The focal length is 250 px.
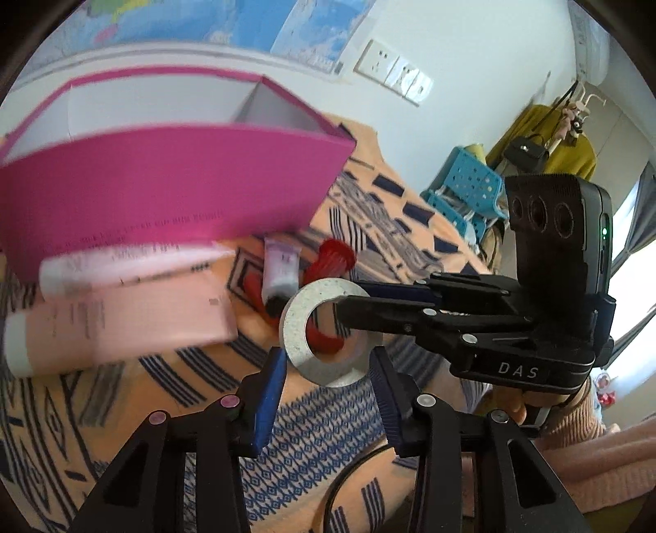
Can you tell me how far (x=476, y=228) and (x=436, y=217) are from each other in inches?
29.86

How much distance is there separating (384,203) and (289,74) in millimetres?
290

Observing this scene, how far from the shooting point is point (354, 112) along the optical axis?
0.45 meters

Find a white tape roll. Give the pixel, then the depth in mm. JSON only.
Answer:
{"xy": [328, 334], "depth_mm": 191}

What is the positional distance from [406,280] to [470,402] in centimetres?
15.3

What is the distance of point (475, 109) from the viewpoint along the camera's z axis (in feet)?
1.93

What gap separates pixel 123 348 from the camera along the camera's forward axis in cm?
10.2

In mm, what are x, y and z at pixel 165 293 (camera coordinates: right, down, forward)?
(-103, 3, 135)

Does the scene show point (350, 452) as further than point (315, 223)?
No

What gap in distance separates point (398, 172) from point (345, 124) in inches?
13.06

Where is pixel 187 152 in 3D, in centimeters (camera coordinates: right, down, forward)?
(-8.3, -8.0, 11.5)

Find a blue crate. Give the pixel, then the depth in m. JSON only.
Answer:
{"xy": [463, 184], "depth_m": 0.776}

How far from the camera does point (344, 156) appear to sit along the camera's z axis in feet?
0.63

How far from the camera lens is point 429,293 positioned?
154 millimetres

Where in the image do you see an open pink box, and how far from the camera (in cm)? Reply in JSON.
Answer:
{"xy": [163, 184], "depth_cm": 12.2}

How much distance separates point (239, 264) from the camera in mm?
195

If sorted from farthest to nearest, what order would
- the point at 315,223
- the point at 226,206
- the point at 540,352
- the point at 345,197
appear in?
the point at 345,197 > the point at 315,223 > the point at 226,206 > the point at 540,352

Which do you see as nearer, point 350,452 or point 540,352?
point 540,352

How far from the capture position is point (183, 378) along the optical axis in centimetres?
12.5

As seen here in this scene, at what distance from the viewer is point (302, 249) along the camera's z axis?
23.8 cm
